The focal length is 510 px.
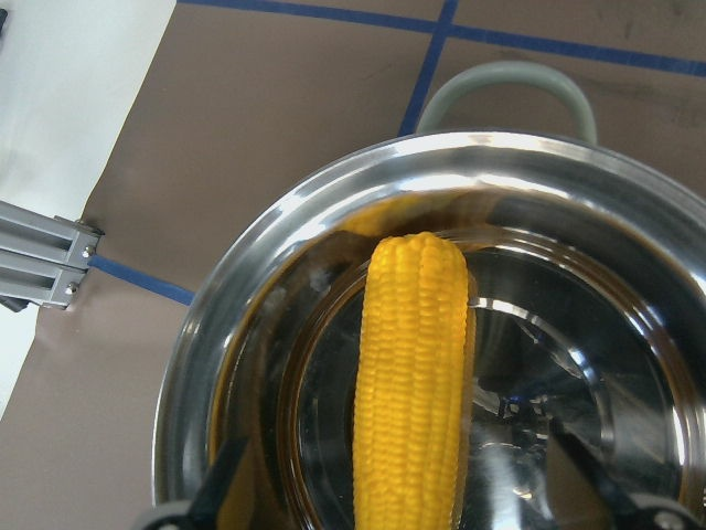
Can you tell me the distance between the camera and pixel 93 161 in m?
0.432

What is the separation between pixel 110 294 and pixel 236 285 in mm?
220

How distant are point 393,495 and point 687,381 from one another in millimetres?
134

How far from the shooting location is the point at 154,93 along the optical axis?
421mm

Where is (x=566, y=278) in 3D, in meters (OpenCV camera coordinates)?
(0.101, 0.007, 0.247)

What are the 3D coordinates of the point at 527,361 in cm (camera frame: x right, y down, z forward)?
(8.7, 5.0, 26.1)

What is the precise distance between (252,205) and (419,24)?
178 millimetres

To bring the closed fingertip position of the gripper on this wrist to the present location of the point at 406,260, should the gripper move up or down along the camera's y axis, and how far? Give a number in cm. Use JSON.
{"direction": "up", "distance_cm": 6.0}

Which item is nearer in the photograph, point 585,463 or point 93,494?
point 585,463

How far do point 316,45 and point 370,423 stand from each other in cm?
29.1

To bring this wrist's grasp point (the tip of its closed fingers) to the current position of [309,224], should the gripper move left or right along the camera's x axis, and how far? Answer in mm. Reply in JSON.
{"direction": "left", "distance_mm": 33}

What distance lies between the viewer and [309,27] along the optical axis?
392mm

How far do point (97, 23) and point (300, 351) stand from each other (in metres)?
0.392

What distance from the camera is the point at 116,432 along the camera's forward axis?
0.367 metres

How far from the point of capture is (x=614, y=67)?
1.049ft

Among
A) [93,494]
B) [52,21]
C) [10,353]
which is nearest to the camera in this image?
[93,494]

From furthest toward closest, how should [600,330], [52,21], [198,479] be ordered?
[52,21] > [600,330] > [198,479]

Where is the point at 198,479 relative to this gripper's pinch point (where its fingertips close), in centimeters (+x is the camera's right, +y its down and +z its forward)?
(-7.9, 3.2, 5.3)

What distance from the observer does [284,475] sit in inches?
10.20

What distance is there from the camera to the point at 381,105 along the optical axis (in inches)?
14.21

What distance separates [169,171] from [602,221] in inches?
12.70

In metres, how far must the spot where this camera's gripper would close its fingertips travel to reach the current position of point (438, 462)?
0.059

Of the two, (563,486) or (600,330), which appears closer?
(563,486)

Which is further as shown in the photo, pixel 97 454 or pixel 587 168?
pixel 97 454

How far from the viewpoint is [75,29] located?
0.474 metres

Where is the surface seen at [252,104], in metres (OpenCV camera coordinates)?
(-0.081, -0.123, 0.392)

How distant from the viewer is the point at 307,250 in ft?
0.752
